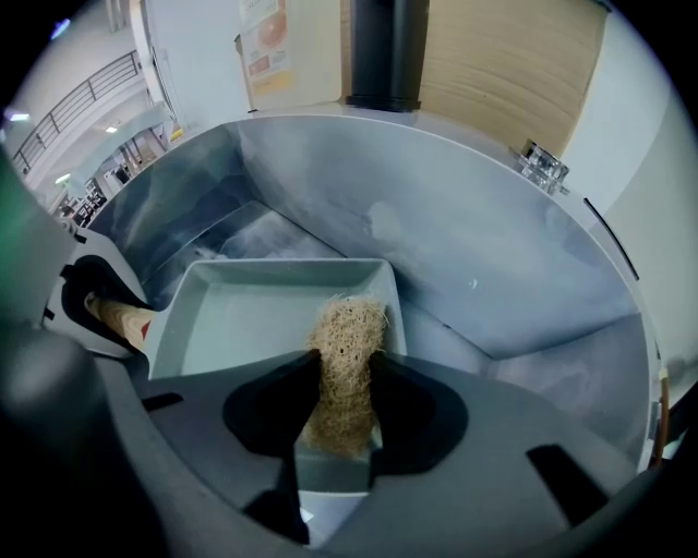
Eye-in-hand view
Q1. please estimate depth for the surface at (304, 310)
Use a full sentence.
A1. The camera sees the surface at (304, 310) at a depth of 14.9 cm.

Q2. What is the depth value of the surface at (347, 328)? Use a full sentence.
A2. The surface at (347, 328) is at a depth of 10.0 cm.

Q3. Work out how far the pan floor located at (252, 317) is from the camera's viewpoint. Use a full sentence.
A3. Along the camera's viewing axis, the pan floor located at (252, 317) is 14.3 cm out.

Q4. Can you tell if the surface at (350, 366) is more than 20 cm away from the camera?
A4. Nope

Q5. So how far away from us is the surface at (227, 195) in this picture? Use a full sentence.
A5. From where the picture was taken, the surface at (227, 195) is about 21.4 cm away.

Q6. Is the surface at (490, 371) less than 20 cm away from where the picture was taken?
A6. Yep

